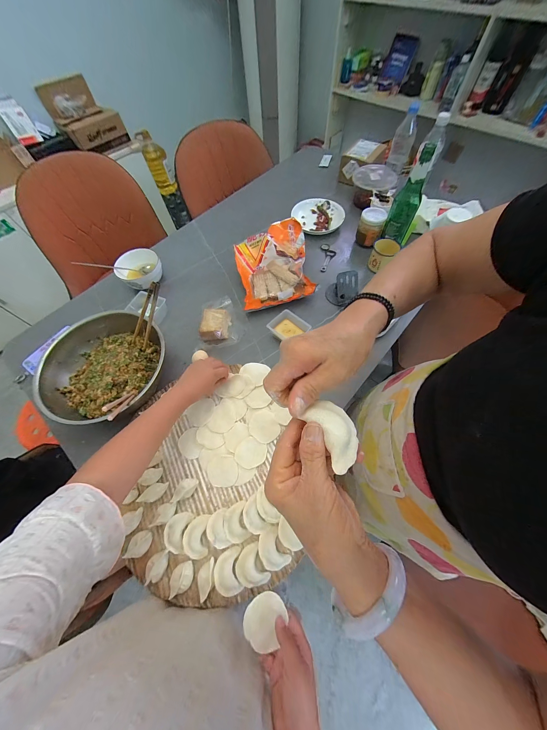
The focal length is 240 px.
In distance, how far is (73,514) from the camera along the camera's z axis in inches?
10.34

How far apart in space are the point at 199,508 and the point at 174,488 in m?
0.062

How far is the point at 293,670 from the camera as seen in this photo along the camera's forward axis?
10.84 inches

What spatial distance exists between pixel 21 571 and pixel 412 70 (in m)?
2.576

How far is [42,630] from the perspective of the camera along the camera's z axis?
0.204m

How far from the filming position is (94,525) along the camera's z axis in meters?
0.272

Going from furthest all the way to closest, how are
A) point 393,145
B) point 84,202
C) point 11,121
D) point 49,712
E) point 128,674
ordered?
point 11,121 → point 84,202 → point 393,145 → point 128,674 → point 49,712

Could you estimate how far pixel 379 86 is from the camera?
5.068 ft

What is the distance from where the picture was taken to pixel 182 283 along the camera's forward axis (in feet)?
2.367

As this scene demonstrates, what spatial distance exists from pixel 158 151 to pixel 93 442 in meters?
1.844

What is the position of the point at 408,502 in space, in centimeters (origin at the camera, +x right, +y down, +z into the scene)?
(19.2, 19.5, 33.8)

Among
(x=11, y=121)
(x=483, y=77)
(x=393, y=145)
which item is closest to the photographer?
(x=393, y=145)

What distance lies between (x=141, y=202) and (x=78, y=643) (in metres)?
1.221

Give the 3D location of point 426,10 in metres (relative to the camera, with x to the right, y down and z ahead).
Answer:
(0.817, -1.892, 1.272)

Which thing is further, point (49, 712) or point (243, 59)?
point (243, 59)

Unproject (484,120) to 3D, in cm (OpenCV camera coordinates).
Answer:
(119.2, -138.4, 134.7)

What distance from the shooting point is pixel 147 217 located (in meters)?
0.990

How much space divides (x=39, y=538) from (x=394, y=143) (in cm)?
124.0

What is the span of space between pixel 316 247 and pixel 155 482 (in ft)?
2.514

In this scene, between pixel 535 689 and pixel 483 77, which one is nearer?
pixel 535 689

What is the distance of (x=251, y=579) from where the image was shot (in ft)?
1.281

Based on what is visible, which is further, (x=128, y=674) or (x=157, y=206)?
(x=157, y=206)

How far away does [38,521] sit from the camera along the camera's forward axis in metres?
0.253
